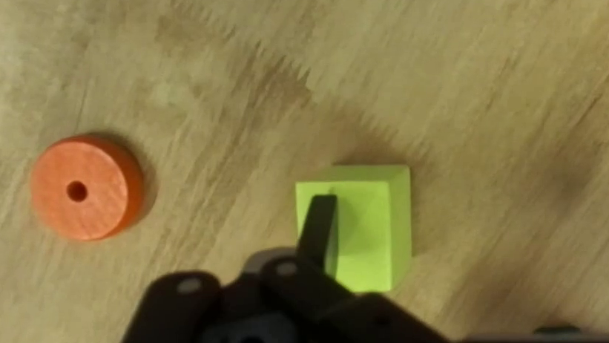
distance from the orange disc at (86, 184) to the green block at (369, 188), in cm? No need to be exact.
~10 cm
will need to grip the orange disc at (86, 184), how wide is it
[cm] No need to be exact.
~4 cm
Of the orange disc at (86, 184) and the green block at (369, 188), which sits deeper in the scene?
the orange disc
